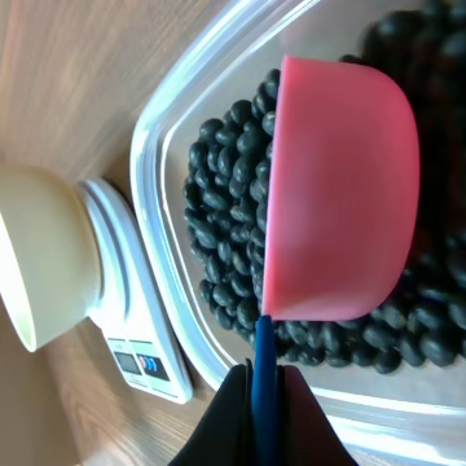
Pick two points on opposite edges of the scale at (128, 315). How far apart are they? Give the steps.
Actual size: about 21.0 cm
Opposite edges: (82, 183), (155, 394)
Size in pixels = sqrt((155 - 82)^2 + (394 - 183)^2) = 223 px
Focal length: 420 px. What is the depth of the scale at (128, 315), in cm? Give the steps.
Distance = focal length * actual size / size in pixels = 420 * 21.0 / 223 = 39.6 cm
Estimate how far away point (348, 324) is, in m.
0.128
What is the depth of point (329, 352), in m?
0.136
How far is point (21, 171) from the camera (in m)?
0.327
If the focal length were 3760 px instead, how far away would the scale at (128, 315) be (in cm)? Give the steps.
Distance = focal length * actual size / size in pixels = 3760 * 21.0 / 223 = 354.1 cm
